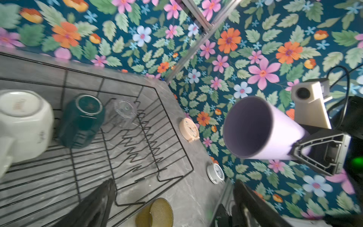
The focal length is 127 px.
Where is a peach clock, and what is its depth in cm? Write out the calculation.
Location: (189, 129)
Edge pixels: (183, 118), (193, 140)
Apparent size = √((193 − 183)² + (140 − 118)²) = 24 px
Actual size ≈ 12.7 cm
Distance = focal length × actual size / apparent size = 127 × 12.7 / 24 = 67.2 cm
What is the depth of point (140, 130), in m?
0.501
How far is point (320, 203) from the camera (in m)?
0.563
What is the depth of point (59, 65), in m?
0.423
